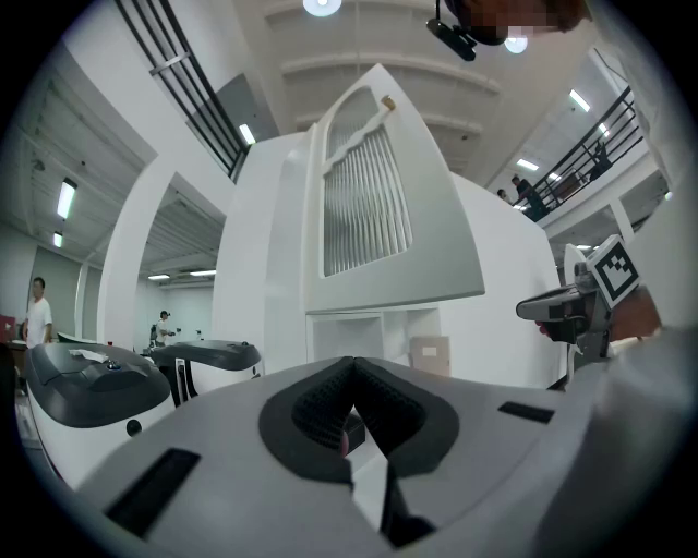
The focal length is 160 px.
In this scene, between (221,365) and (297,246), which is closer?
(297,246)

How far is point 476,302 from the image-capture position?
44.28 inches

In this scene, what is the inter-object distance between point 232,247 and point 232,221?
0.342 m

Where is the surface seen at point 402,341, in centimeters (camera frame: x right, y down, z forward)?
(38.8, 50.0, 117.2)

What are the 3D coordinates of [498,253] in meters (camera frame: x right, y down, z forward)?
(1.400, -0.215, 1.259)

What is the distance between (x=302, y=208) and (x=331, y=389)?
1.252 feet

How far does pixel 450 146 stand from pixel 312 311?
6214mm

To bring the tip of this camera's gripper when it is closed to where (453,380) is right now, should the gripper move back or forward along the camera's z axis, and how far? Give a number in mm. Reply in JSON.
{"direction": "back", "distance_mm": 42}

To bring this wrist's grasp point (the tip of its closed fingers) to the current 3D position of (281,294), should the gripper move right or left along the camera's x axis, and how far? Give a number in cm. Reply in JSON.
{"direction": "left", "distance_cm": 18.5}

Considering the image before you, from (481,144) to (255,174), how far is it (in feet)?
20.317

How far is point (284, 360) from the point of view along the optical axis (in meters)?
0.371

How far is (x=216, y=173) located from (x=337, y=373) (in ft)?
7.218

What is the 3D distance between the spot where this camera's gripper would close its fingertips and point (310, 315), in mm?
246

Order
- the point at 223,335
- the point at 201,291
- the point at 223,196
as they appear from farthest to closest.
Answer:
the point at 201,291
the point at 223,196
the point at 223,335

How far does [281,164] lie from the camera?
5.583 feet

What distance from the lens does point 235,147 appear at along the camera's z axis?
66.88 inches

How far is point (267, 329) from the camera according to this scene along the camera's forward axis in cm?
46.8

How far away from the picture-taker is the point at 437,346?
0.908 m

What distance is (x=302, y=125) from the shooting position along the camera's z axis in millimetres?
3538

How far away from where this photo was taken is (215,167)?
1261 mm

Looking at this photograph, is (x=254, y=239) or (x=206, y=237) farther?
(x=206, y=237)

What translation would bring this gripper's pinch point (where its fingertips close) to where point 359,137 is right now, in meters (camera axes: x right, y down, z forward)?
(0.007, -0.321, 0.154)

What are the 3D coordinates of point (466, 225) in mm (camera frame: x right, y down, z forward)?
(109, -49, 136)

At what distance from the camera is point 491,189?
155.63 inches

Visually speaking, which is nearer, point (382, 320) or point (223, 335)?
point (382, 320)

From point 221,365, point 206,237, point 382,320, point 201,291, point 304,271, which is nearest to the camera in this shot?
point 304,271

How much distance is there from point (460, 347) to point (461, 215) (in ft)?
4.233
